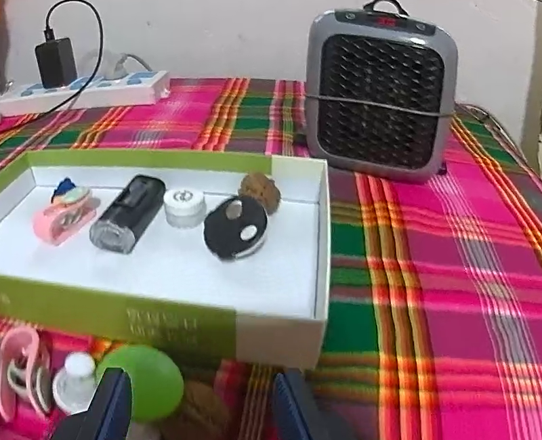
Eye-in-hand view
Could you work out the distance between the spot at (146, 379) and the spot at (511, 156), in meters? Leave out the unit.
0.45
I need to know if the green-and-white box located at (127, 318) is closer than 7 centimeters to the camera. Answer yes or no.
No
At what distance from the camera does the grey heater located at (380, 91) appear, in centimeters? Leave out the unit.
30
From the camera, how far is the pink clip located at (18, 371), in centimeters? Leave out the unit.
16
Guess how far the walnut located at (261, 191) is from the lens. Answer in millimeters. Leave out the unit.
268
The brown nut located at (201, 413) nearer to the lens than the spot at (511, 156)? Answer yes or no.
Yes
